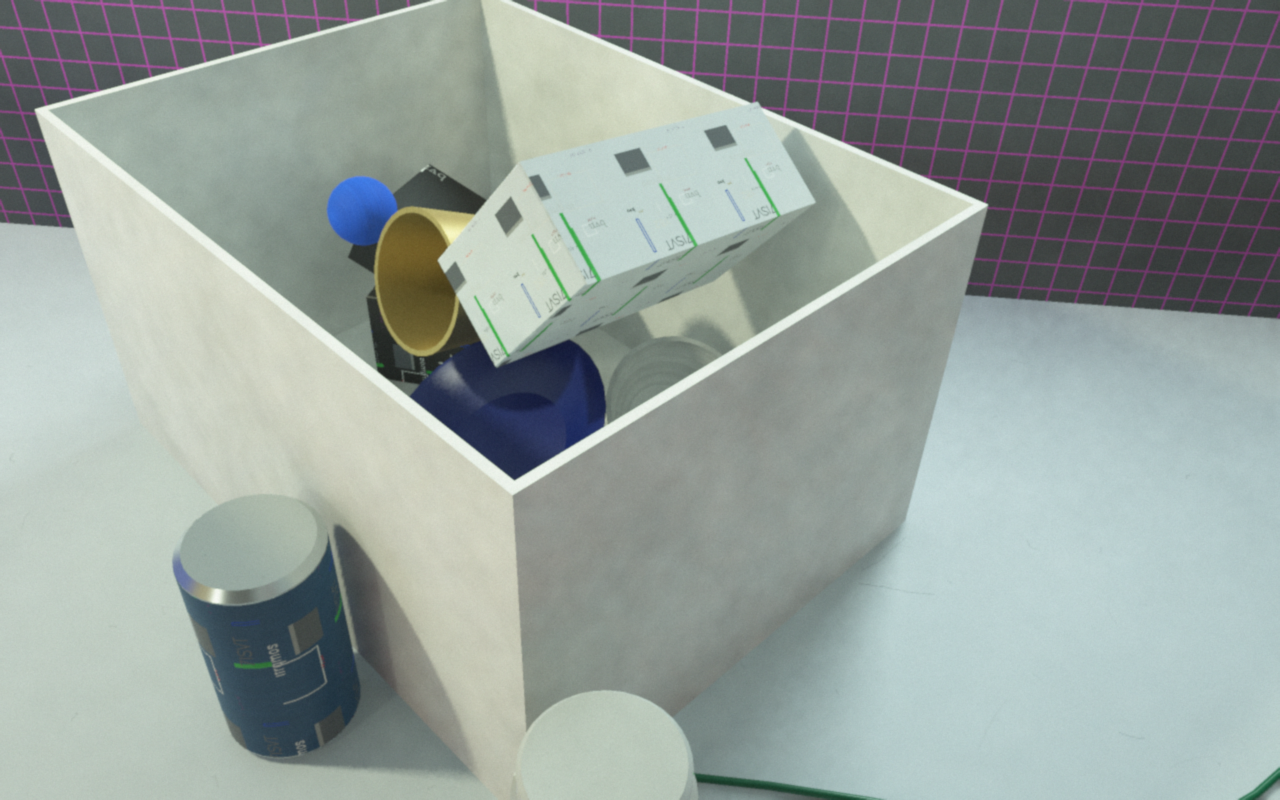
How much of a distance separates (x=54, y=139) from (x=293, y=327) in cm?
24.1

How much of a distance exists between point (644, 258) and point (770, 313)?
19.6 centimetres

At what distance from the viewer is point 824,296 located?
470mm

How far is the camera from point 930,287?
1.756ft

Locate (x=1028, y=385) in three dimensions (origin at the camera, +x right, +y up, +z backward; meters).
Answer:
(0.279, 0.010, -0.786)

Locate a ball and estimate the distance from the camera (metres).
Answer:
[360,209], 0.622 metres

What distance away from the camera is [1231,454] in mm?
735

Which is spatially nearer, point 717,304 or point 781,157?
point 781,157

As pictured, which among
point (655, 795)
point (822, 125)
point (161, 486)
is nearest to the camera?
point (655, 795)

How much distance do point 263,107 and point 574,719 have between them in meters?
0.46

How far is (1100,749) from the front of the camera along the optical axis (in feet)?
1.82

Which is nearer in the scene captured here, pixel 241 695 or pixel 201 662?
pixel 241 695

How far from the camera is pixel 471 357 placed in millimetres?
640

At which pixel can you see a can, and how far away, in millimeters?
[270,622], 471 millimeters

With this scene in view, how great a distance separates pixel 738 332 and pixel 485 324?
8.58 inches

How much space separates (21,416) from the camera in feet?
2.38

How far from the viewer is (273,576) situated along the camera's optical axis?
467 millimetres

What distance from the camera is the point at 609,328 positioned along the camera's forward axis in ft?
2.65

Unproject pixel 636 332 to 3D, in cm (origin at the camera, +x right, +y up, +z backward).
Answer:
(-0.3, 4.8, -78.6)
